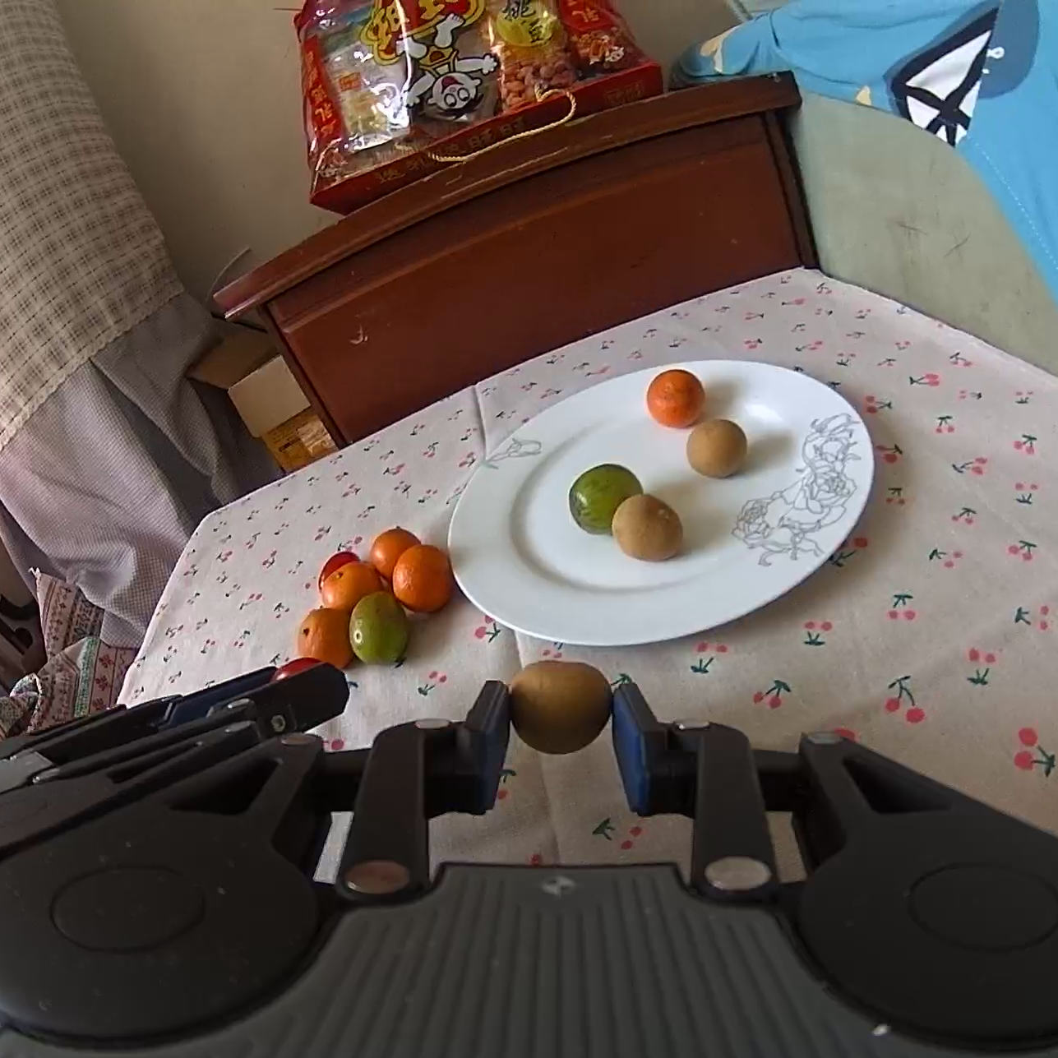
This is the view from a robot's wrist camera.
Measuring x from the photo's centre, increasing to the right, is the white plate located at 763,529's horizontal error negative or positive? Positive.
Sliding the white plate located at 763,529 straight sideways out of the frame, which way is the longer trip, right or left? Left.
